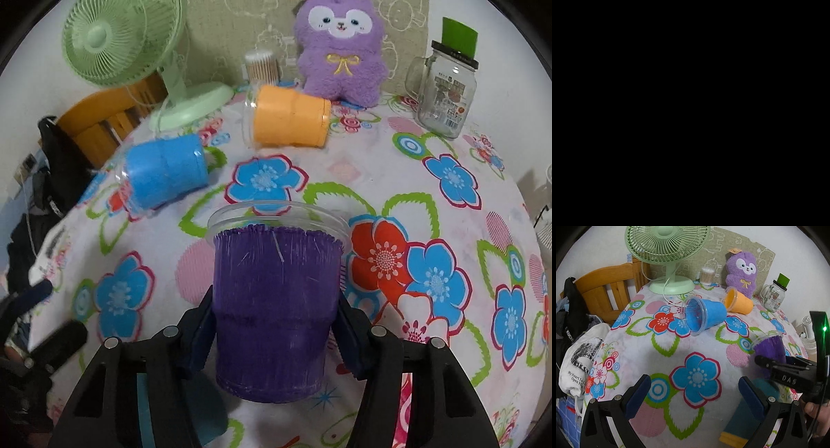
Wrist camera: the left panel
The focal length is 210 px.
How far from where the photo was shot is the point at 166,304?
143mm

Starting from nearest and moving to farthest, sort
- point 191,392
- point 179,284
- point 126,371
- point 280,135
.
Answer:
1. point 126,371
2. point 191,392
3. point 179,284
4. point 280,135

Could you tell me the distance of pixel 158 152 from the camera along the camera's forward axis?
153mm

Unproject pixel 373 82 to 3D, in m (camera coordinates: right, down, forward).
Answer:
(0.142, -0.220, 0.222)

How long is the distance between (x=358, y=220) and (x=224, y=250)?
11.5 cm

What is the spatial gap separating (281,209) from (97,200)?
0.909 feet

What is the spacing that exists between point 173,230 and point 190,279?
2.16 inches

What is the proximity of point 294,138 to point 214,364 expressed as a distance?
207 mm

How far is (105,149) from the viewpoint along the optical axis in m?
0.539

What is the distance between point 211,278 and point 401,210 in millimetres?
167

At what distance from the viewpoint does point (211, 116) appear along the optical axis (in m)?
0.287

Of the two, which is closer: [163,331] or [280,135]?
[163,331]

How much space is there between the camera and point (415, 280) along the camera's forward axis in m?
0.129

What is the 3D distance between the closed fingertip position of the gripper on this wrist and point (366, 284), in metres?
0.062

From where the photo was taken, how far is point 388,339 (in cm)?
6.8

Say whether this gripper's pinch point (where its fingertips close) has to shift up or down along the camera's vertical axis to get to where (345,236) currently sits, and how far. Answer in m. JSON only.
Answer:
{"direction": "up", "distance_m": 0.036}

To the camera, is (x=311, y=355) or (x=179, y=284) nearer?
(x=311, y=355)

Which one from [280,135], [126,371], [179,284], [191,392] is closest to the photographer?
[126,371]

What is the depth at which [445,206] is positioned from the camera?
0.513ft

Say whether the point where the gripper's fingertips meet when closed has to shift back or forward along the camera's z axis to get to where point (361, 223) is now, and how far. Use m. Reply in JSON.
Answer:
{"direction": "forward", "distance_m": 0.029}

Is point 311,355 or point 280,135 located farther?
point 280,135

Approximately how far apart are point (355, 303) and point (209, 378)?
111mm

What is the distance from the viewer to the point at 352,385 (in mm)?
101

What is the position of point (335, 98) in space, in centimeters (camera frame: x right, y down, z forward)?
(9.3, -20.8, 26.5)

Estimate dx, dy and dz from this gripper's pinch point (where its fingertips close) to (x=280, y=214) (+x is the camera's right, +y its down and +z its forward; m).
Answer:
(0.004, -0.053, 0.042)

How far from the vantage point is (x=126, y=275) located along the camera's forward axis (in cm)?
16.1

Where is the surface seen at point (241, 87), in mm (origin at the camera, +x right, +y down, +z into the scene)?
(-66, -296, 345)
